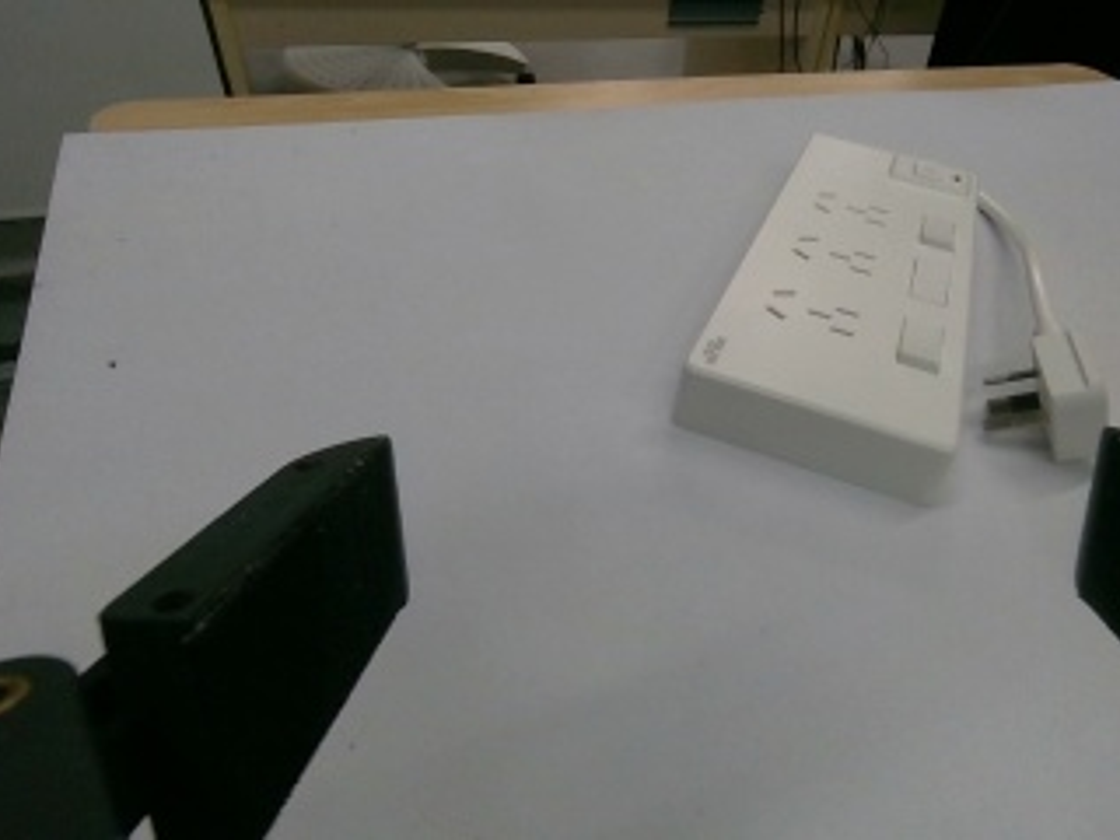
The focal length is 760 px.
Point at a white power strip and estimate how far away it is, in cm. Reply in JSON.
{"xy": [824, 376], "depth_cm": 23.8}
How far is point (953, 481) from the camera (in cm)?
24.6
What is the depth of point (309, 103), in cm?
45.2
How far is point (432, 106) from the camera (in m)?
0.468
